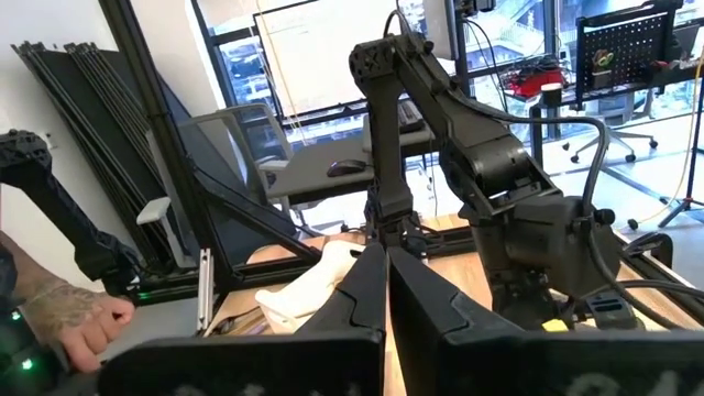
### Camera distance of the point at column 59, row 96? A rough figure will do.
About 235 centimetres.

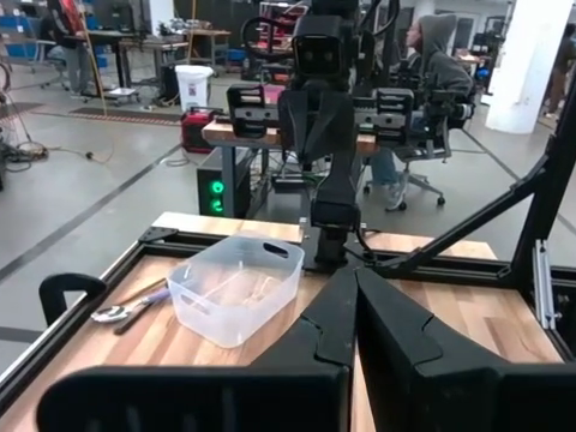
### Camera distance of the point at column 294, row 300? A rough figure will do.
About 66 centimetres.

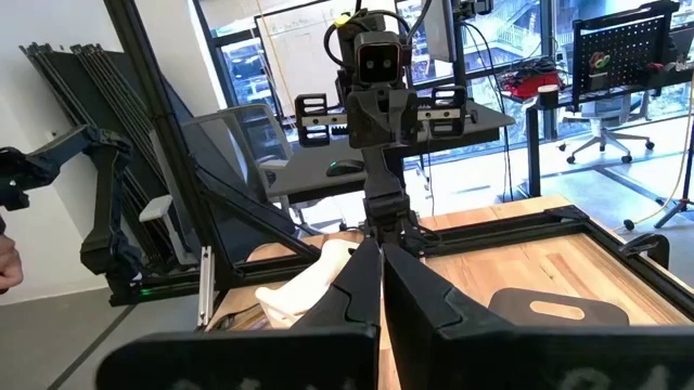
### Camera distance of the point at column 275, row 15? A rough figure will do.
About 302 centimetres.

